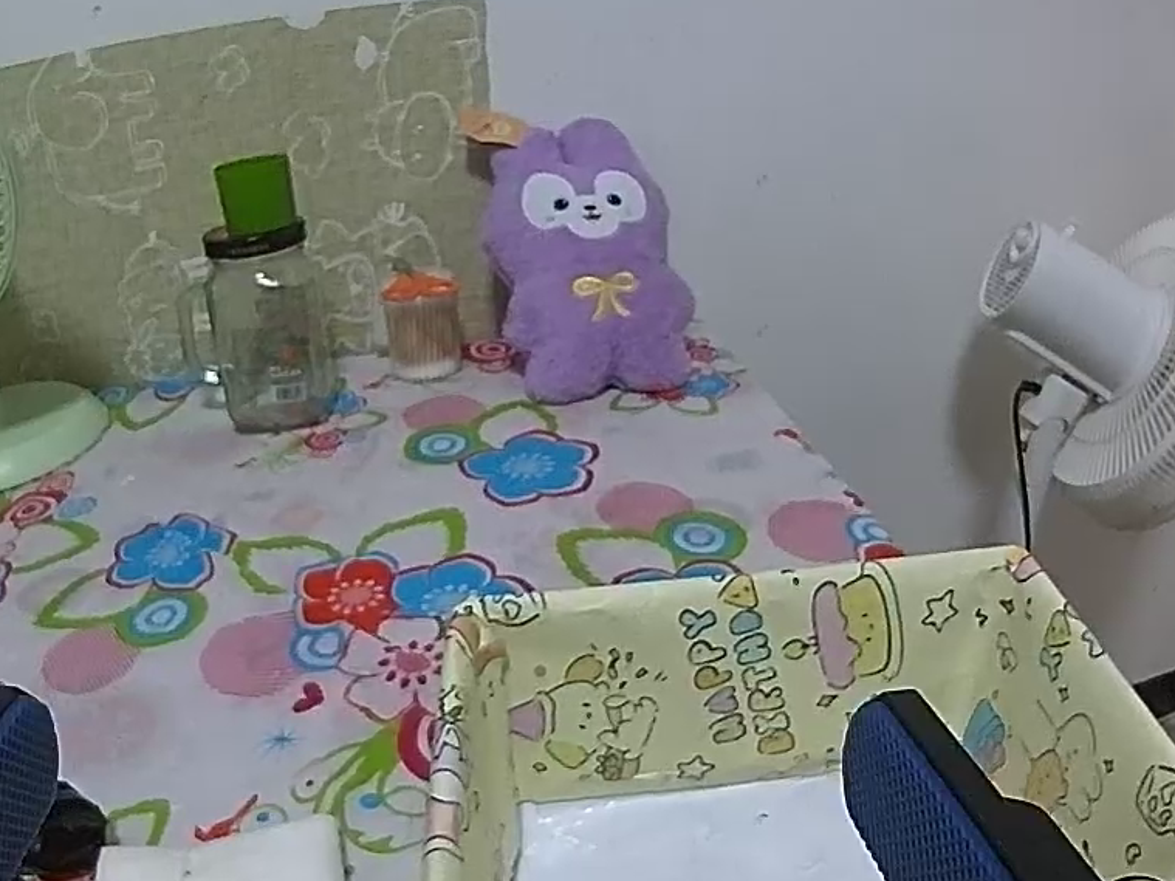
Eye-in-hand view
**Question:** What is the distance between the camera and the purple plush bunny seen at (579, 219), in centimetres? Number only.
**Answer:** 66.5

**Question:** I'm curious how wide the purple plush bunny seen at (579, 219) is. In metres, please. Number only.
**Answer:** 0.118

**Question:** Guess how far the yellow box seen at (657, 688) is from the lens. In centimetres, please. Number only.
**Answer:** 29.6

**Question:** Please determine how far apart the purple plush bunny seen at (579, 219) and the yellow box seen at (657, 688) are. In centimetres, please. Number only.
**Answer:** 43.7

